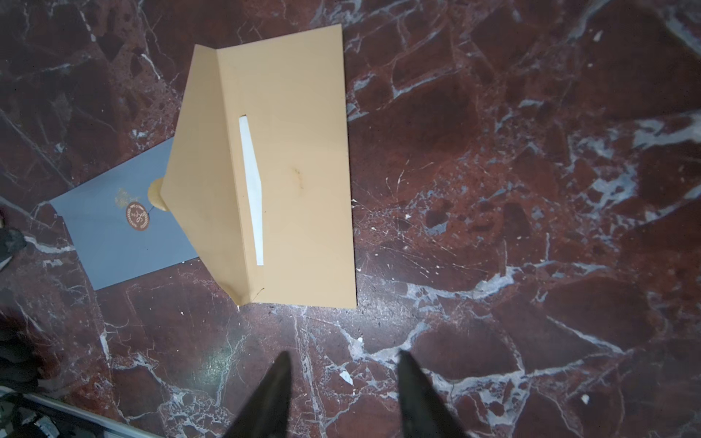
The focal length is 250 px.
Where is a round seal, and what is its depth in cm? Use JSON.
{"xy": [137, 215], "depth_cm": 26.5}
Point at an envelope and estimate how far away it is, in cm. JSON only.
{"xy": [256, 186], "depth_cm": 23.0}
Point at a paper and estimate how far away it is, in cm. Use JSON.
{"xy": [120, 253], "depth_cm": 28.1}
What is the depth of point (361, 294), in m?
0.228
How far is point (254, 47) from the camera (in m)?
0.207
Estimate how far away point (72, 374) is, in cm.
34.6
